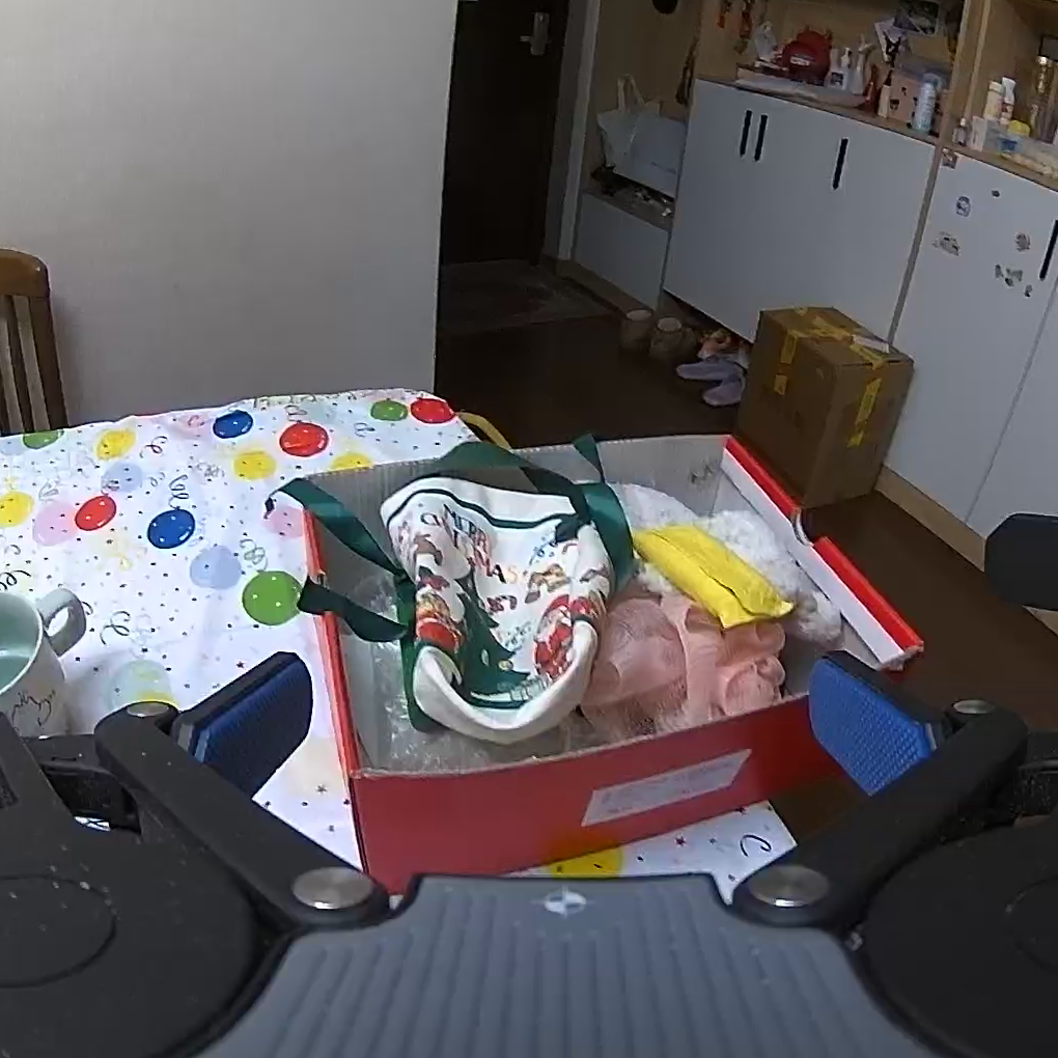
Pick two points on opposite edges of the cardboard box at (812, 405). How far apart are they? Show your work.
Real size ≈ 39.8 cm
Opposite edges: (747, 384), (893, 431)
Size in pixels = √((893 − 747)² + (431 − 384)²) = 153 px
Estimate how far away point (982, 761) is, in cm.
7.5
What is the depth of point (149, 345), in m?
1.194
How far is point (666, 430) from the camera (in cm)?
218.1
